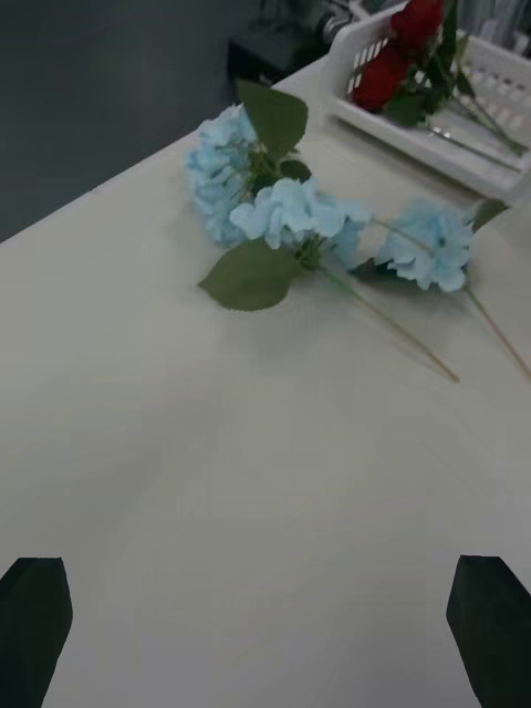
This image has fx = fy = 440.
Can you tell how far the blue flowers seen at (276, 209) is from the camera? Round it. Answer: 41 cm.
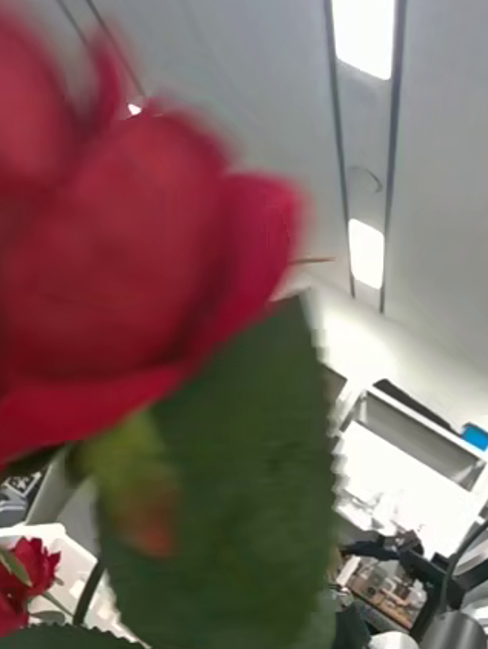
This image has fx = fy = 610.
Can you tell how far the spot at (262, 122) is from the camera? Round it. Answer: 390 cm.
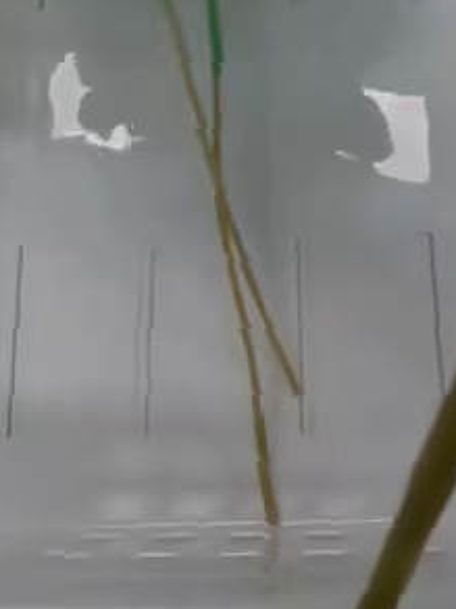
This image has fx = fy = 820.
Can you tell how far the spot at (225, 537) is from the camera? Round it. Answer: 29 cm.
